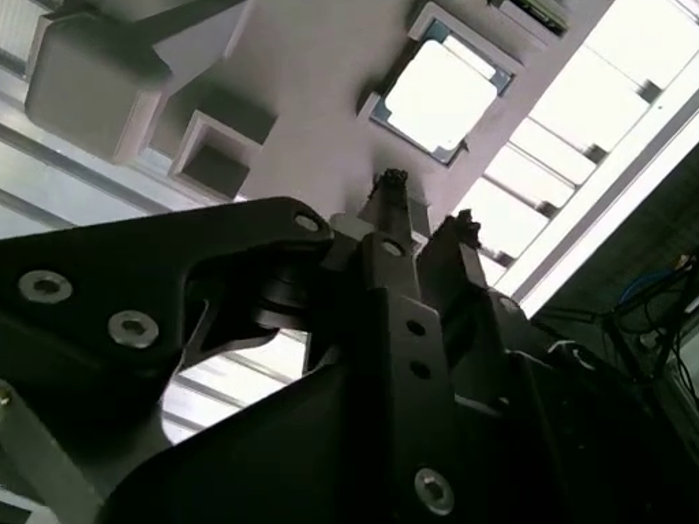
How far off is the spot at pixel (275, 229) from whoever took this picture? 0.107 m
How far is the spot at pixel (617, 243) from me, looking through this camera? 1.258 m
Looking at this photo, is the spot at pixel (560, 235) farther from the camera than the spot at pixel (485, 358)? yes
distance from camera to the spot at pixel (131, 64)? 0.137 m
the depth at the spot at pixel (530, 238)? 0.318 m
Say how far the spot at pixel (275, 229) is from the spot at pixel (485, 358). 0.050 m
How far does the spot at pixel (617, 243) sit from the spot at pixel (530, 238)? 1.080 m
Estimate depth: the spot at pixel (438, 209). 0.304 m
